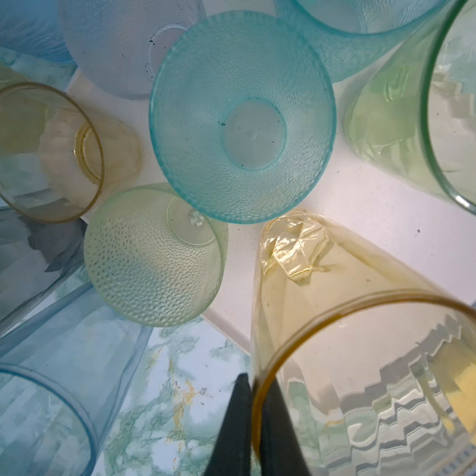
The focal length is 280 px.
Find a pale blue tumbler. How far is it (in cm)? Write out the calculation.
Pixel: (71, 354)
Endpoints: (3, 337), (95, 463)
Span in the image = sqrt((95 - 3)^2 + (463 - 337)^2) = 156 px
Actual span ≈ 7.7 cm
Distance from the camera = focal length * actual span / span in the image = 280 * 7.7 / 156 = 13.8 cm
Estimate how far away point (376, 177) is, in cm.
23.0
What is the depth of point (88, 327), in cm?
16.9
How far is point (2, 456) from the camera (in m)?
0.149
